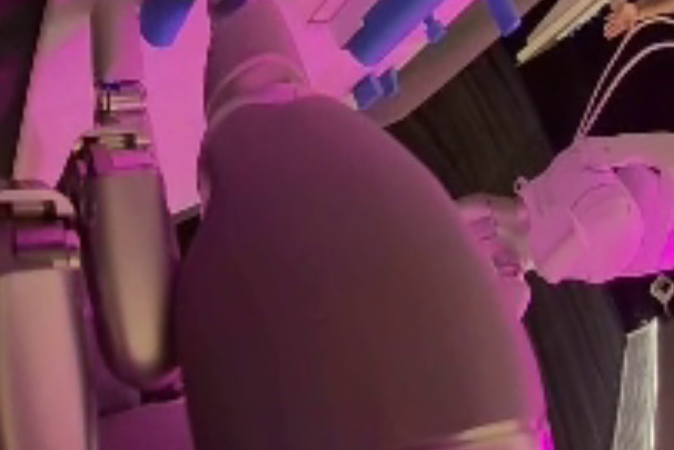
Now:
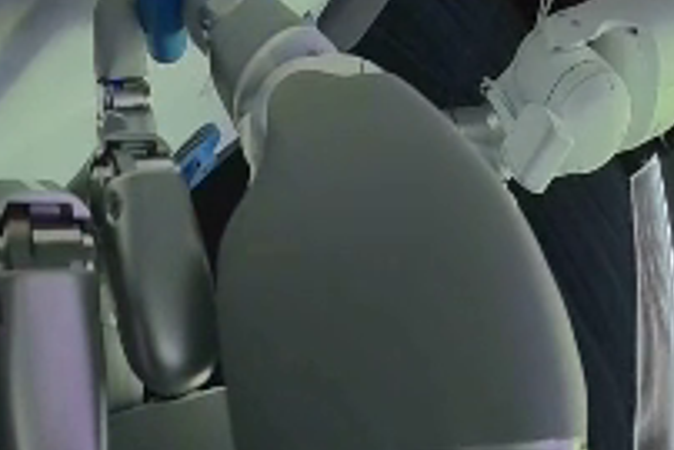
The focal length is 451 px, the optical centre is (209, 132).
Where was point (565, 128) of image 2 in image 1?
[583, 232]
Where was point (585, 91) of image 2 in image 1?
[605, 208]
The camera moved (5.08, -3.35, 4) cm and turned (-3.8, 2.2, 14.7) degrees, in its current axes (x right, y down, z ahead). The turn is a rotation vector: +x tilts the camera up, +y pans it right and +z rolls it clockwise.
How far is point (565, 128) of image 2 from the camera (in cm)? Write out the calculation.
In image 1: (583, 232)
Lens distortion: too large to triangulate
Depth ≈ 29.7 cm
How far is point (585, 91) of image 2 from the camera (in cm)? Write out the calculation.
In image 1: (605, 208)
Lens distortion: too large to triangulate
Depth ≈ 28.8 cm
